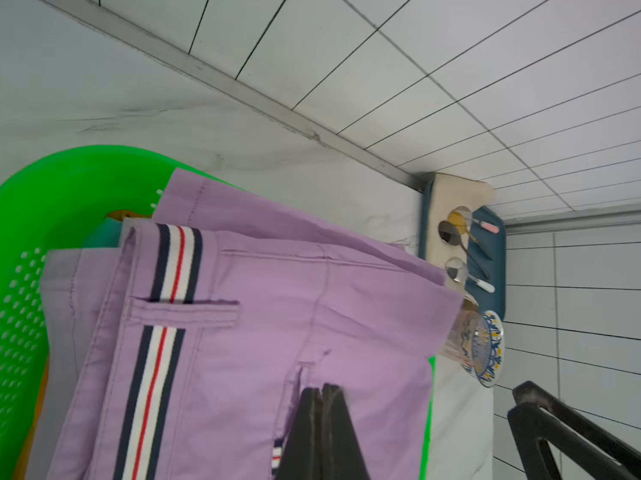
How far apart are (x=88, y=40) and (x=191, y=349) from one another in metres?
0.264

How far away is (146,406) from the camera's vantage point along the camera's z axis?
143mm

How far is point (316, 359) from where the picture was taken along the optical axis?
0.208 meters

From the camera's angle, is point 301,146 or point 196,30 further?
point 301,146

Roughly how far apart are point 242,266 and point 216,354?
0.168 ft

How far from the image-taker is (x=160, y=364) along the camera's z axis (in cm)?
14.6

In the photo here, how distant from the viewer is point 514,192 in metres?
0.553

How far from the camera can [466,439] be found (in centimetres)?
57.4

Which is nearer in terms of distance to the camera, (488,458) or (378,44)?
(378,44)

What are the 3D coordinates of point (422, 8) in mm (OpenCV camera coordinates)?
(77, -165, 217)

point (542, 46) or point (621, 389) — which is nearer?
point (542, 46)

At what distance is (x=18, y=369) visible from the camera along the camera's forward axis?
0.546 ft

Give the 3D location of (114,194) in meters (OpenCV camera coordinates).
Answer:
(-0.138, -0.029, 0.183)

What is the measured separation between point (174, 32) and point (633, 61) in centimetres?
41.4

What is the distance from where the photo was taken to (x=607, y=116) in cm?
34.4

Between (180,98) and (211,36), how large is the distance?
0.063 meters

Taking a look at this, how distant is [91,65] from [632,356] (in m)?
0.868

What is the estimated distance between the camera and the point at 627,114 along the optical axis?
33.7 centimetres

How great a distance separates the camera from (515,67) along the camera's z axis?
0.895 feet

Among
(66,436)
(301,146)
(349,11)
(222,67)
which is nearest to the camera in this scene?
(66,436)

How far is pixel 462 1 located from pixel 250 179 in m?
0.233

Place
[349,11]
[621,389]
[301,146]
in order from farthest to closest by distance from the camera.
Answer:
[621,389] → [301,146] → [349,11]

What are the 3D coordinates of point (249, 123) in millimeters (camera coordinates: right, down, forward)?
(-82, -126, 323)
